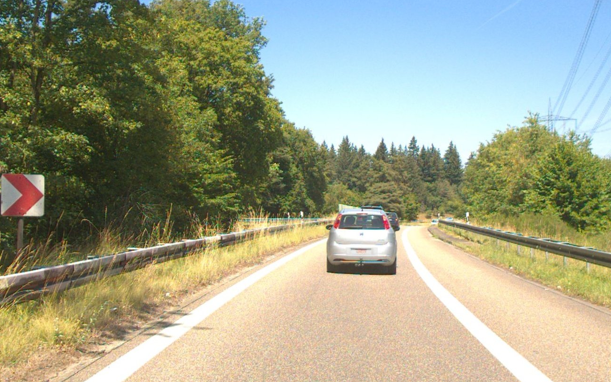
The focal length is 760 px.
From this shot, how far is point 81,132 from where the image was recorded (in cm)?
2841

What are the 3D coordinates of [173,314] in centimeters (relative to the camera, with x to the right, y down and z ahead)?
(-183, 163, 1053)

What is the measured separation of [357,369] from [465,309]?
194 inches

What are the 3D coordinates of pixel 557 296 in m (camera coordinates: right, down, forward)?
(4.62, 1.85, 13.86)

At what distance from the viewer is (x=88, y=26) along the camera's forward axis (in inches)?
990

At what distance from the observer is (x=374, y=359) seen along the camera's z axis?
7896 millimetres

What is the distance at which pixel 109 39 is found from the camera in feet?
81.5

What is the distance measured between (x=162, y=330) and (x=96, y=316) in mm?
1074

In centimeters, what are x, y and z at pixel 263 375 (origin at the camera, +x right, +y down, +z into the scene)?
(-38, 160, 691)

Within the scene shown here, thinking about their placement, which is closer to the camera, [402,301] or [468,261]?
[402,301]

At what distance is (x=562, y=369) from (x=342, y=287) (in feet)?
24.5

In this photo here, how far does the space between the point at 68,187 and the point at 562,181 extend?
3874cm

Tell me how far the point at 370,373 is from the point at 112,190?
25.9m

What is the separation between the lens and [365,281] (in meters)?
16.0

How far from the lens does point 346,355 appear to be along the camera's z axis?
7.89 m

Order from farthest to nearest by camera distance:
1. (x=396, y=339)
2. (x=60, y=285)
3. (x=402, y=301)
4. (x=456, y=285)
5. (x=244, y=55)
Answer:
(x=244, y=55)
(x=456, y=285)
(x=402, y=301)
(x=396, y=339)
(x=60, y=285)

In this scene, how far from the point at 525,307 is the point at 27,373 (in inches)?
326

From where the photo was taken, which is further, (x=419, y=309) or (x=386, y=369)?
(x=419, y=309)

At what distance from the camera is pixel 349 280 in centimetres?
1613

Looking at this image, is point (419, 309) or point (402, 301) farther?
point (402, 301)

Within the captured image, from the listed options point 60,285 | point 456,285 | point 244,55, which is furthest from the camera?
point 244,55

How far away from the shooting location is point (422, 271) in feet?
62.1

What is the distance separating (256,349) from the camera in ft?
26.8
